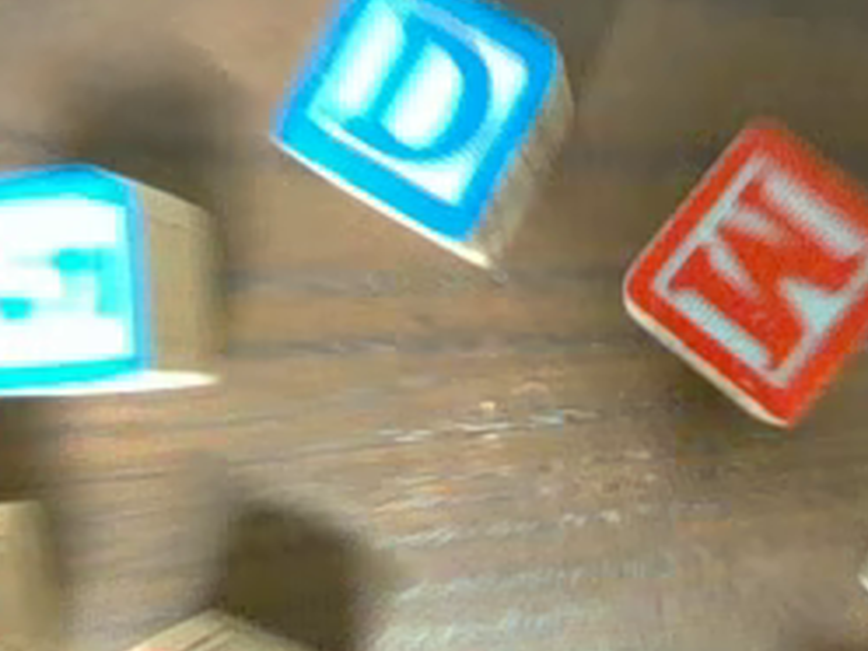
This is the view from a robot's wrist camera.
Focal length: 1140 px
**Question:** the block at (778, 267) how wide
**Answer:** 31 millimeters

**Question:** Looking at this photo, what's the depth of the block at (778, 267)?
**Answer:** 154 millimeters

